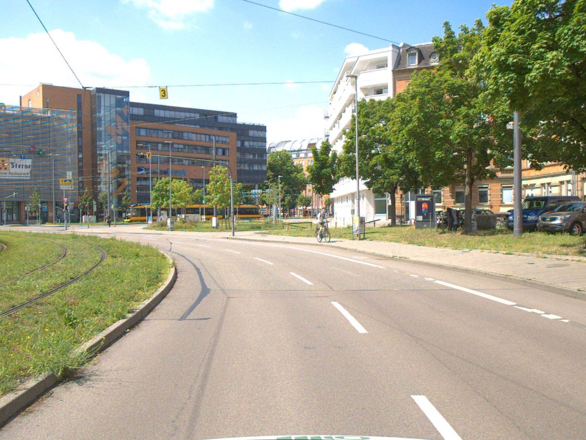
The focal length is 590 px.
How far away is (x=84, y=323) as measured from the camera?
7.63 m

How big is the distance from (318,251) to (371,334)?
19.8 m

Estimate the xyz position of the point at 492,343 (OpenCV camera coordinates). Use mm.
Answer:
(2526, 1487, 7493)

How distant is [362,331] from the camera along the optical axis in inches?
328

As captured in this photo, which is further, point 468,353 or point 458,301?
point 458,301

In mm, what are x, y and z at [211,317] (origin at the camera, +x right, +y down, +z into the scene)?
(-1312, 1495, 9528)

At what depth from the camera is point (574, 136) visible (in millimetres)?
17526

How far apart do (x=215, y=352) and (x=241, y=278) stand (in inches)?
344

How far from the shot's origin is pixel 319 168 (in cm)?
4008

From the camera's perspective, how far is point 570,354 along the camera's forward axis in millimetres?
6942

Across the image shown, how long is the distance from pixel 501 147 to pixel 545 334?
77.0 ft

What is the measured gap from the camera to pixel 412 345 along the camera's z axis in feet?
24.2

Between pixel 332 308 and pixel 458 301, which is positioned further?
pixel 458 301

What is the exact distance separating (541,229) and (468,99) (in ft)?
22.7

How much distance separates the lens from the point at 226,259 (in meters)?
22.3

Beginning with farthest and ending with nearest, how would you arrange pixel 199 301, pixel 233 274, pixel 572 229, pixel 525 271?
pixel 572 229, pixel 233 274, pixel 525 271, pixel 199 301

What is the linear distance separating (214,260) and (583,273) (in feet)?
41.7

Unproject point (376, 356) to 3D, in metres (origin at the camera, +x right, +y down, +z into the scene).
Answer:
(0.95, 1.48, 6.73)

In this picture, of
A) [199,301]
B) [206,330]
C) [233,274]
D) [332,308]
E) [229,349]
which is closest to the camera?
[229,349]

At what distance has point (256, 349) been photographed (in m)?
7.12

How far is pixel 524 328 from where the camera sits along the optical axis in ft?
27.9

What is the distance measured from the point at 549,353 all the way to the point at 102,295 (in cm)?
726

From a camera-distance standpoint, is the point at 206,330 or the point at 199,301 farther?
the point at 199,301
